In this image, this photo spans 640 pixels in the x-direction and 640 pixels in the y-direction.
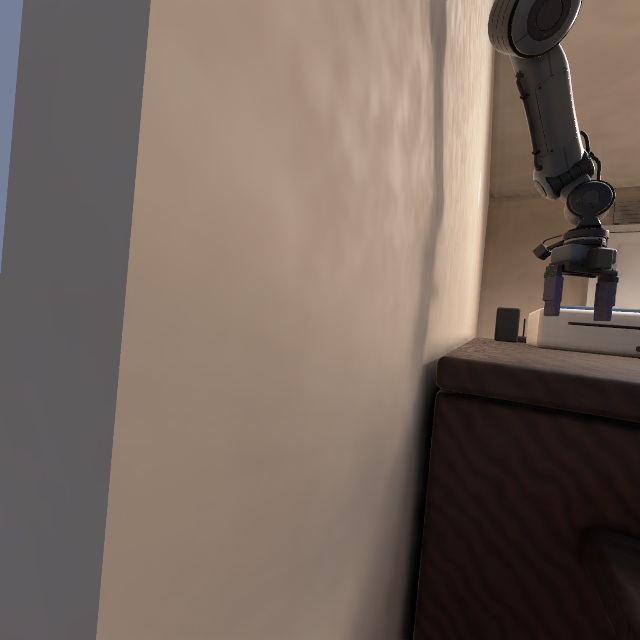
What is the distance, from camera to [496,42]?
510 mm

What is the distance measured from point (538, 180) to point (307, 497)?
73.5 cm

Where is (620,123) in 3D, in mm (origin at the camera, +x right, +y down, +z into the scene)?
(2539, -1661, 2746)

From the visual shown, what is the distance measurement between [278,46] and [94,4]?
6.9cm

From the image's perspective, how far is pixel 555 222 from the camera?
4.14 metres

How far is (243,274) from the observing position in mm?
135

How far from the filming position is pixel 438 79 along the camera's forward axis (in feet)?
1.57

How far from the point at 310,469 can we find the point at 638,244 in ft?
16.59

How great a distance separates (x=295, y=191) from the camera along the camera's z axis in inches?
6.46

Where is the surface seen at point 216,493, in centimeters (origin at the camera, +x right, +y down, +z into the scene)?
(-4.2, 7.0, 13.1)

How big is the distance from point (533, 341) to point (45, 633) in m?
1.78

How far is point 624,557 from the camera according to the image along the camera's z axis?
427mm

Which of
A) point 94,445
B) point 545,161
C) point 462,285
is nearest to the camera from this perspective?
point 94,445

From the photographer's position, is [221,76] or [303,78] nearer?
[221,76]

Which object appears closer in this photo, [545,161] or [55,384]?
[55,384]

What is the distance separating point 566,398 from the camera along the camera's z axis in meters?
0.49

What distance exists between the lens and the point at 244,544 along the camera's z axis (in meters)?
0.15

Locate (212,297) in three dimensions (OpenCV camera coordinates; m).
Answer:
(-0.040, -0.008, 0.120)

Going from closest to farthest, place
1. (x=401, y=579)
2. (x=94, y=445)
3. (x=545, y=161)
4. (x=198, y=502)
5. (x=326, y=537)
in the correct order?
(x=94, y=445) < (x=198, y=502) < (x=326, y=537) < (x=401, y=579) < (x=545, y=161)

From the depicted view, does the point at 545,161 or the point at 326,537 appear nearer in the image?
the point at 326,537

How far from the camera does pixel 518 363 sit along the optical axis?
1.828 feet

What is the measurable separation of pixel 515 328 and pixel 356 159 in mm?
2196

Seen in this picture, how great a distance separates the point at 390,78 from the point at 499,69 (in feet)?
9.26
